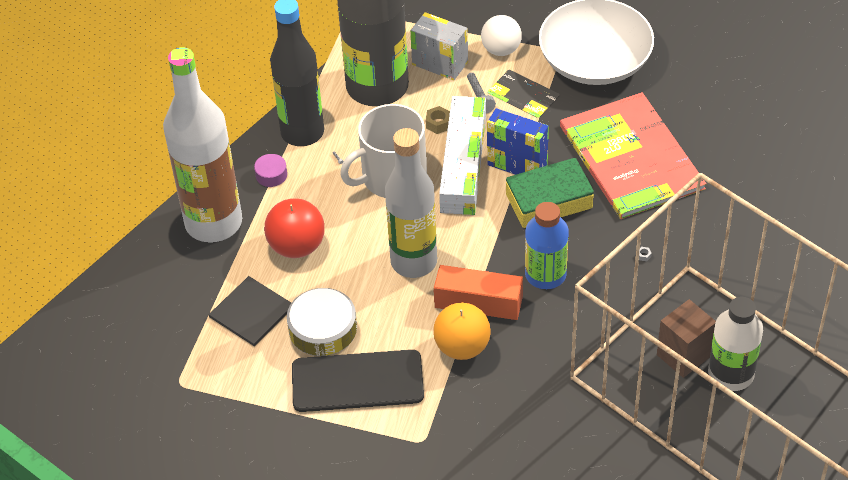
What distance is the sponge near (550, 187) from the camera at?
2.29m
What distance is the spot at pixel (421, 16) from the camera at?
2.45m
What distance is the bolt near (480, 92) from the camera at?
2.42m
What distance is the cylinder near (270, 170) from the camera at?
2.34m
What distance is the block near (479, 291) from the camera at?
2.17m
